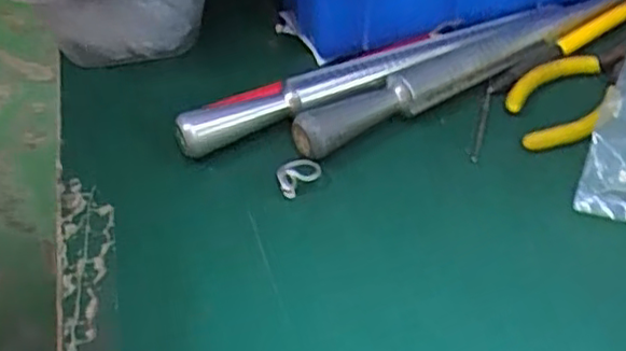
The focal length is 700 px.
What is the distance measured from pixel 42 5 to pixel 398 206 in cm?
20.7

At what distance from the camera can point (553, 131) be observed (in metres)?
0.35

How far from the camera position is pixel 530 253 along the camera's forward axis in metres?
0.31

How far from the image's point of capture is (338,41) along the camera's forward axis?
387 millimetres

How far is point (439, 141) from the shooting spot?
0.35 meters

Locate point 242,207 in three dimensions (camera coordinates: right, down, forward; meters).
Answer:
(-0.034, 0.015, 0.336)

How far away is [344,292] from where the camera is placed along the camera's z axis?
1.012 ft

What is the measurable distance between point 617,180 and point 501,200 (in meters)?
0.05

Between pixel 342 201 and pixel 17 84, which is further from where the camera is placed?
pixel 17 84

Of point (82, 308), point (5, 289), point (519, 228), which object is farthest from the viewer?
point (5, 289)

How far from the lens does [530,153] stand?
35.3cm

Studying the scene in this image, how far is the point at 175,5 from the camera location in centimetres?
38.2

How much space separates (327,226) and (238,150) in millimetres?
59

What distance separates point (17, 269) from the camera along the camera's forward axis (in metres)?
1.29

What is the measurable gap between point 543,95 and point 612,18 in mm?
80

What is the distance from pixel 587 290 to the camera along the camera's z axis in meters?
0.30

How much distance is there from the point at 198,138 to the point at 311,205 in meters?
0.06

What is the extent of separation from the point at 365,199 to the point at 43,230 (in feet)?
3.60

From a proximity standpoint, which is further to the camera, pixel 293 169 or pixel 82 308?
pixel 293 169

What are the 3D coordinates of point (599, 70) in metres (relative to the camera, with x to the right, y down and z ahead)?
(0.156, -0.057, 0.386)

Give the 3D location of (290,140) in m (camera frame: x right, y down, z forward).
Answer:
(-0.011, -0.017, 0.345)

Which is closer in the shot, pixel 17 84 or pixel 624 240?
pixel 624 240

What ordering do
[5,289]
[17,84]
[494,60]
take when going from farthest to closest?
[17,84] > [5,289] > [494,60]
